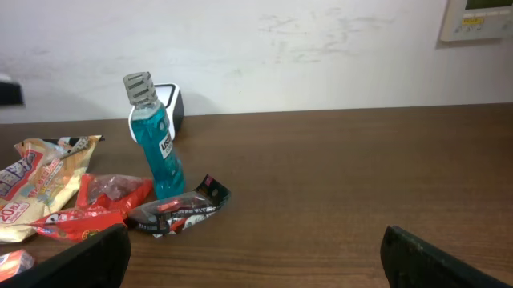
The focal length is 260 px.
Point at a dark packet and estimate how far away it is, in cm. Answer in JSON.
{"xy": [168, 215], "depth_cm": 31.0}
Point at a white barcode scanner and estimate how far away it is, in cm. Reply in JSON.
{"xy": [168, 90], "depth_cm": 55.5}
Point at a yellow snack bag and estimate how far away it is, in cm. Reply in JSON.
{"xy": [40, 181], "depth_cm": 36.8}
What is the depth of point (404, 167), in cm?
39.7
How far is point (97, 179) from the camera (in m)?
0.362
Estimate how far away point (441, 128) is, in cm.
49.6
